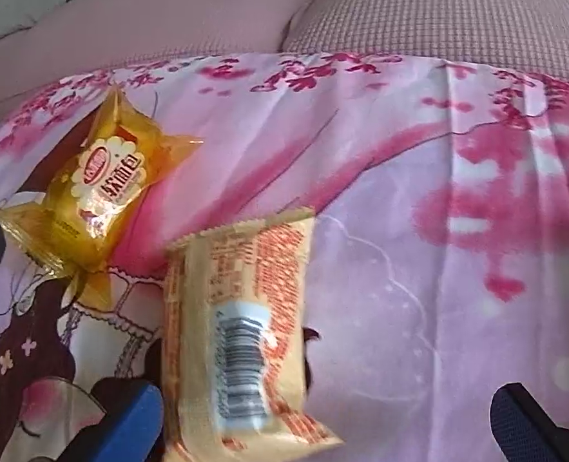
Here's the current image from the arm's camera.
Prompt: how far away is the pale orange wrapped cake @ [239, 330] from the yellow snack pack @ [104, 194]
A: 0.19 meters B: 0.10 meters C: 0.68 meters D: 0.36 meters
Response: B

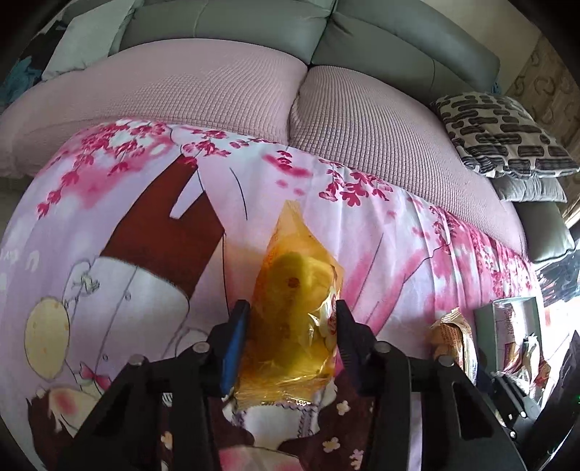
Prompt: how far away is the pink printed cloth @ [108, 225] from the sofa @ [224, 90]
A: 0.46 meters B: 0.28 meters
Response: B

